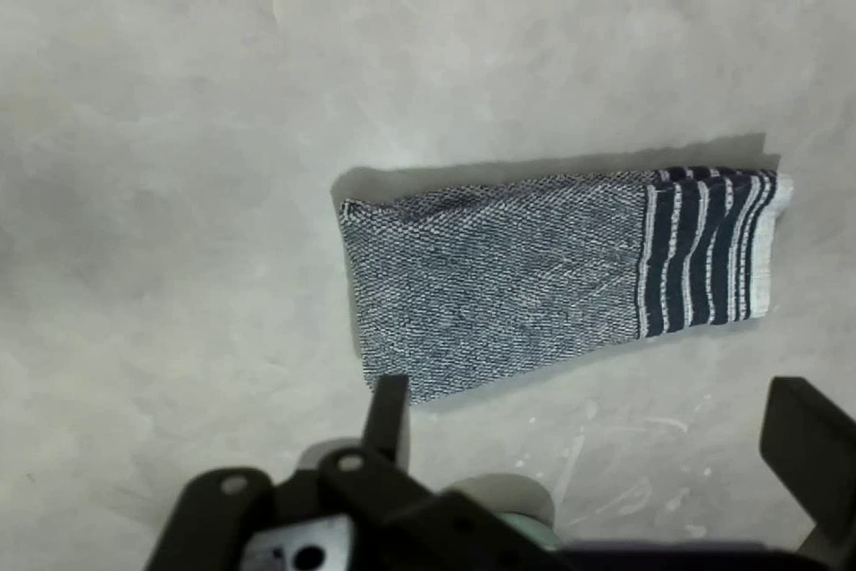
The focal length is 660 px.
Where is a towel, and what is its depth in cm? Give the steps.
Pixel: (522, 273)
Endpoints: (355, 304), (769, 254)
Size in pixels = sqrt((769 - 355)^2 + (304 - 254)^2) = 417 px
Actual size ≈ 32.5 cm
Distance from the camera = focal length * actual size / size in pixels = 660 * 32.5 / 417 = 51.4 cm
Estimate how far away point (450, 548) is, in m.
0.086
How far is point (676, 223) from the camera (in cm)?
48.0
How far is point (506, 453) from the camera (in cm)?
63.0
